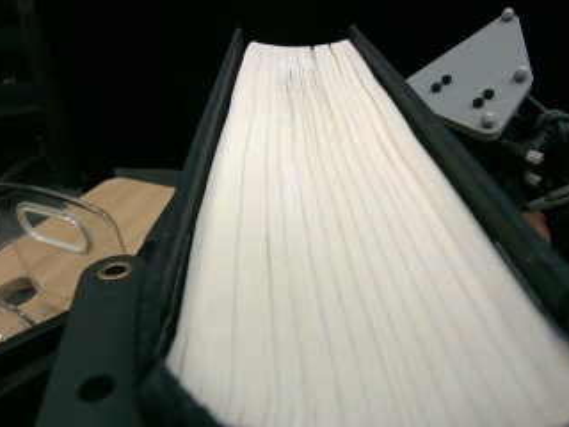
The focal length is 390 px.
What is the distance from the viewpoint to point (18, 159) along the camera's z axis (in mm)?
1915

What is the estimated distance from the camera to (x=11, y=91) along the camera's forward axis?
167.5 centimetres

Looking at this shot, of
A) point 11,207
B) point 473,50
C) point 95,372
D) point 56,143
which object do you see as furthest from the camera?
point 56,143

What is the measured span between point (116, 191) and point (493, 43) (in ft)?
1.77

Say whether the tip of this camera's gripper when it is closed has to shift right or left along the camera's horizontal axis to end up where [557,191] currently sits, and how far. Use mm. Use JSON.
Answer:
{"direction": "right", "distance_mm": 128}

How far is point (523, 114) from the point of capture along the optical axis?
183mm

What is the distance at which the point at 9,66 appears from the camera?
5.836ft

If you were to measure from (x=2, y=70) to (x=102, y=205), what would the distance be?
1.77m

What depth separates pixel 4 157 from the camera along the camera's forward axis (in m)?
1.91

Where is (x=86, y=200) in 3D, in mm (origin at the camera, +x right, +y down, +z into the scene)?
(-292, -20, 564)

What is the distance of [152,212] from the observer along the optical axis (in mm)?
538

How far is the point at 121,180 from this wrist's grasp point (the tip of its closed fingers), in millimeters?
571

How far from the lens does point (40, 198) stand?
31.2cm

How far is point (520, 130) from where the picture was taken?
0.18 meters

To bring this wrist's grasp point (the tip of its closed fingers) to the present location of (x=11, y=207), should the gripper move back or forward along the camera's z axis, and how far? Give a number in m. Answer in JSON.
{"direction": "forward", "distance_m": 0.209}

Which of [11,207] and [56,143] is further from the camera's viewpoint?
[56,143]

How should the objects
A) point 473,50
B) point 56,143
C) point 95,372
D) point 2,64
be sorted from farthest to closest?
point 2,64
point 56,143
point 473,50
point 95,372

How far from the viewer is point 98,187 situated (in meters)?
0.60

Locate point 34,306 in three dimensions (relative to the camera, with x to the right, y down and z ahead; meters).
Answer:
(-0.253, 0.094, 0.385)

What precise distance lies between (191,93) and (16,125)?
2.708ft

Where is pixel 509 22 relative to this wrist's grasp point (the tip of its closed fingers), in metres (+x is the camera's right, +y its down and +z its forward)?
(0.103, -0.097, 0.080)

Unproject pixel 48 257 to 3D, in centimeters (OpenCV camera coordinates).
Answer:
(-21.5, 4.0, 34.8)

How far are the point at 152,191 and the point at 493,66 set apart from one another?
50.6 cm

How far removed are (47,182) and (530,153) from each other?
2096mm

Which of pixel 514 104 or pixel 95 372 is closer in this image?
pixel 95 372

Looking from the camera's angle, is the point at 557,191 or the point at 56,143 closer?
the point at 557,191

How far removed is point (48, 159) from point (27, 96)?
1.161ft
